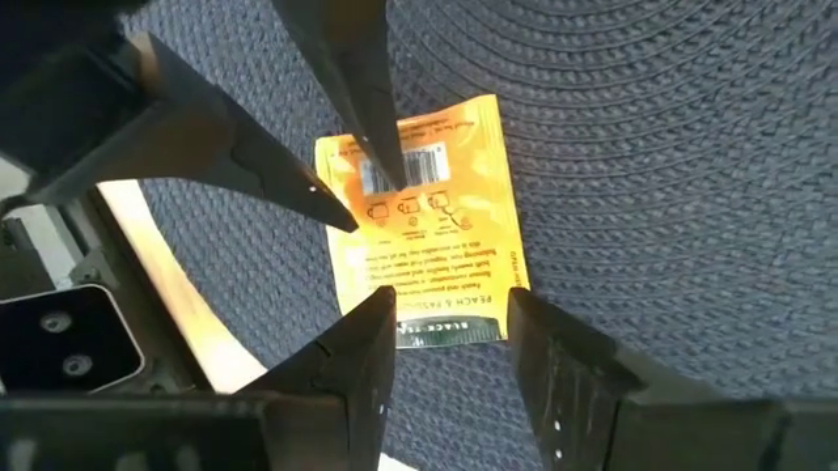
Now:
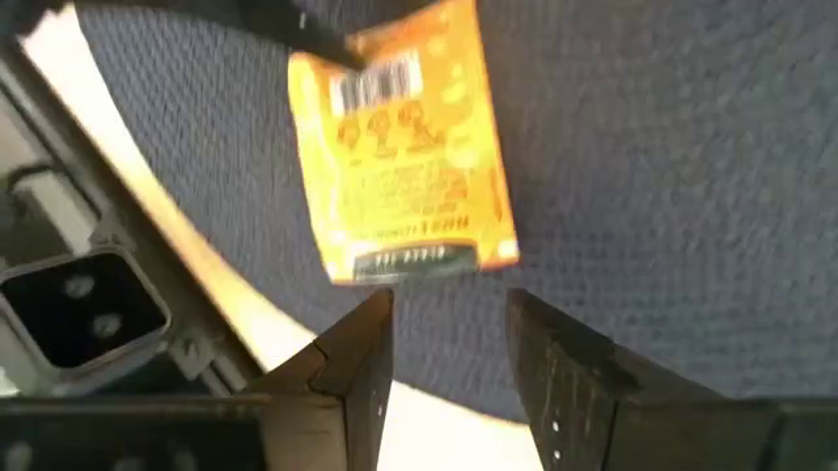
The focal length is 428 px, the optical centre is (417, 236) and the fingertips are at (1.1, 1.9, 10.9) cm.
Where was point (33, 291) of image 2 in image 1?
[11, 323]
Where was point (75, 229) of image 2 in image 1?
[59, 262]
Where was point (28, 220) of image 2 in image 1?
[14, 250]
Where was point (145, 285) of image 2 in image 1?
[124, 325]
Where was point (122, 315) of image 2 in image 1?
[95, 357]
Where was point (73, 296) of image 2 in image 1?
[50, 330]
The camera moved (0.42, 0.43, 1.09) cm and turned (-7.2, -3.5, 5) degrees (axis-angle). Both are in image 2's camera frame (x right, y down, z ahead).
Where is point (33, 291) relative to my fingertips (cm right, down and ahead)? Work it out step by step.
In image 1: (11, 323)
Lens distortion: small
With the camera's turn undone = (11, 323) rotated by (7.2, 3.5, -5) degrees = (72, 296)
Shift in x = 72 - 33 = 39 px
Pixels from centre = 72 - 417 = -345 px
Depth = (focal length * move right - pixels from centre * move ahead) / shift = (428 * 0.42 - (-345) * 1.09) / 39 = (179.76 - (-376.05)) / 39 = 555.81 / 39 = 14.3 cm
Right of the camera ≈ -13.0 cm
Down from the camera ≈ 1.9 cm
From the fingertips = (right, down, depth) - fingertips = (-13.0, 1.9, 14.3) - (1.1, 1.9, 10.9) = (-14.1, 0.0, 3.4) cm
Between the fingers? no
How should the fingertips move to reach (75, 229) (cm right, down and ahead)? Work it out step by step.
In image 1: (59, 262)
Lens distortion: small
With the camera's turn undone = (59, 262) rotated by (7.2, 3.5, -5) degrees = (104, 237)
Shift in x = 104 - 75 = 29 px
Pixels from centre = 104 - 417 = -313 px
Depth = (focal length * move right - pixels from centre * move ahead) / shift = (428 * 0.42 - (-313) * 1.09) / 29 = (179.76 - (-341.17)) / 29 = 520.93 / 29 = 18.0 cm
Right of the camera ≈ -14.6 cm
Down from the camera ≈ -0.3 cm
From the fingertips = (right, down, depth) - fingertips = (-14.6, -0.3, 18.0) - (1.1, 1.9, 10.9) = (-15.7, -2.2, 7.1) cm
Between the fingers? no
